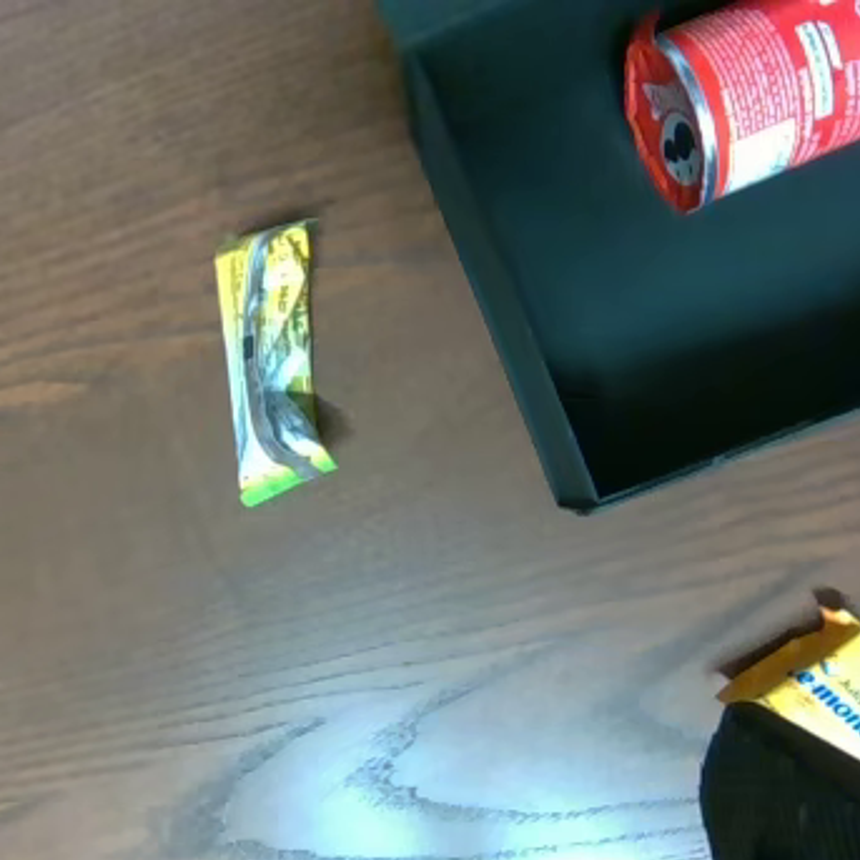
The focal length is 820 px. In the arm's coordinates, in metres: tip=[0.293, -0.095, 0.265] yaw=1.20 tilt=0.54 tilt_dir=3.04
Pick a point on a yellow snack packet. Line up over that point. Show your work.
Yellow snack packet: at (823, 680)
Spot straight below the gripper: (417, 565)
Error right in the picture ≈ 0.158 m
Error up in the picture ≈ -0.039 m
Picture right, in the arm's axes = (cos(yaw), sin(yaw)) = (cos(1.20), sin(1.20)) = (0.362, 0.932)
Picture up, in the arm's axes = (-sin(yaw), cos(yaw)) = (-0.932, 0.362)
Move = error right × picture right + error up × picture up = 0.158 × (0.362, 0.932) + (-0.039) × (-0.932, 0.362) = (0.094, 0.133) m
Target = tip + move = (0.293, -0.095) + (0.094, 0.133) = (0.387, 0.038) m
Length of the move = √(0.094² + 0.133²) = 0.163 m
Lined up already (within 0.02 m)? 0.163 ≥ 0.02, so no
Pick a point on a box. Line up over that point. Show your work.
Box: at (700, 329)
Spot straight below the gripper: (417, 565)
Error right in the picture ≈ 0.120 m
Error up in the picture ≈ 0.102 m
Picture right, in the arm's axes = (cos(yaw), sin(yaw)) = (cos(1.20), sin(1.20)) = (0.362, 0.932)
Picture up, in the arm's axes = (-sin(yaw), cos(yaw)) = (-0.932, 0.362)
Move = error right × picture right + error up × picture up = 0.120 × (0.362, 0.932) + 0.102 × (-0.932, 0.362) = (-0.052, 0.149) m
Target = tip + move = (0.293, -0.095) + (-0.052, 0.149) = (0.241, 0.054) m
Length of the move = √((-0.052)² + 0.149²) = 0.158 m
Lined up already (within 0.02 m)? 0.158 ≥ 0.02, so no
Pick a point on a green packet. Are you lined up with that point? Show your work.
Green packet: at (264, 262)
Spot straight below the gripper: (417, 565)
Error right in the picture ≈ -0.065 m
Error up in the picture ≈ 0.130 m
Picture right, in the arm's axes = (cos(yaw), sin(yaw)) = (cos(1.20), sin(1.20)) = (0.362, 0.932)
Picture up, in the arm's axes = (-sin(yaw), cos(yaw)) = (-0.932, 0.362)
Move = error right × picture right + error up × picture up = -0.065 × (0.362, 0.932) + 0.130 × (-0.932, 0.362) = (-0.145, -0.014) m
Target = tip + move = (0.293, -0.095) + (-0.145, -0.014) = (0.148, -0.109) m
Length of the move = √((-0.145)² + (-0.014)²) = 0.146 m
Lined up (within 0.02 m)? 0.146 ≥ 0.02, so no
